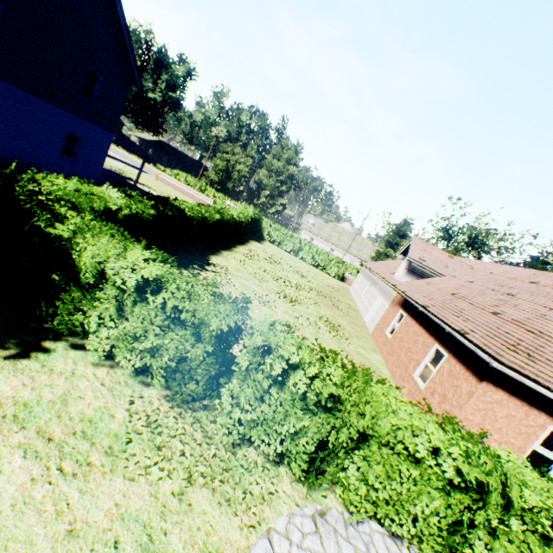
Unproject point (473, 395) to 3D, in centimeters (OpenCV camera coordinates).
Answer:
(559, 337, 783)

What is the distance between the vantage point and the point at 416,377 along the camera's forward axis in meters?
10.9

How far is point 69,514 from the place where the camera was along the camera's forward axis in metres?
3.22

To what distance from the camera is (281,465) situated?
17.4 feet

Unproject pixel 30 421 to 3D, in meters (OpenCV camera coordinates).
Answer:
(-3.47, 2.04, 3.90)

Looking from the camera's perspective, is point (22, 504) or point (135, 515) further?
point (135, 515)

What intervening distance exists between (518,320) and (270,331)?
9375 millimetres

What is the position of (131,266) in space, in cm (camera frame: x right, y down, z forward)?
(-260, -18, 497)

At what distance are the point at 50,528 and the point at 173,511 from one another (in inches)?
53.6

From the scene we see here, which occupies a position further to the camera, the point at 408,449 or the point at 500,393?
the point at 500,393

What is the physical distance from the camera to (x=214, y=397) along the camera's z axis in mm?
5531

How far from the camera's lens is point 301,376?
181 inches

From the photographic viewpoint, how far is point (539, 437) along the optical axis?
770 cm

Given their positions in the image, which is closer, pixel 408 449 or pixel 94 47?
pixel 408 449

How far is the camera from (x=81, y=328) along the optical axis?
5.47 meters

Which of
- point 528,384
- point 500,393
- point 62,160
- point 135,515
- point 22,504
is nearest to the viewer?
point 22,504

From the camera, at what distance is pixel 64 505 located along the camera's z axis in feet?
10.7

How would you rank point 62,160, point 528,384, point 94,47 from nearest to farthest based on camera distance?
1. point 528,384
2. point 94,47
3. point 62,160

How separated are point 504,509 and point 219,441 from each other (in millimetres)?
4920

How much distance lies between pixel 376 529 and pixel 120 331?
5.89 metres

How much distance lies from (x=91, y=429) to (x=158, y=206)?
883cm

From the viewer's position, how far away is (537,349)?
26.1 feet

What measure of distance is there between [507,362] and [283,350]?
670 centimetres
